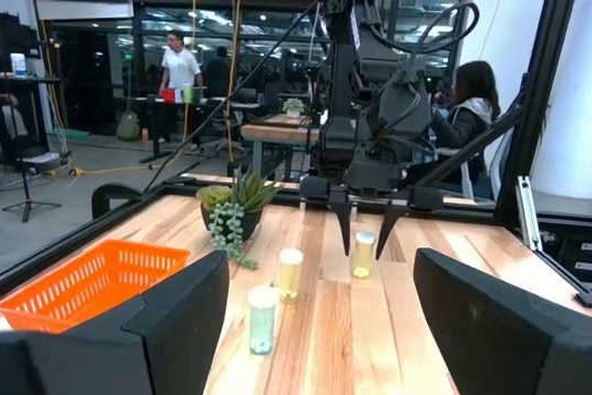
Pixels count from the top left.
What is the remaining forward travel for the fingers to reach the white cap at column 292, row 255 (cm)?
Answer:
The forward offset of the white cap at column 292, row 255 from the gripper's fingertips along the gripper's axis is 28.2 centimetres.
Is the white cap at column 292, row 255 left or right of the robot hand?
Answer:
To bring the tool in line with the white cap at column 292, row 255, nudge it left.
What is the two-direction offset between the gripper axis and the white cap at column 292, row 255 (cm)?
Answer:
The in-plane displacement from the gripper axis to the white cap at column 292, row 255 amounts to 1.2 centimetres to the left and 14.8 centimetres down.
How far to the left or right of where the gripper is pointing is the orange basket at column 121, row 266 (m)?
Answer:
The lateral move that lines the hand up with the orange basket at column 121, row 266 is 0.218 metres to the left.
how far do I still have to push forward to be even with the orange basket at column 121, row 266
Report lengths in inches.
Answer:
The fingertips would draw even with the orange basket at column 121, row 266 after a forward move of 11.1 inches.
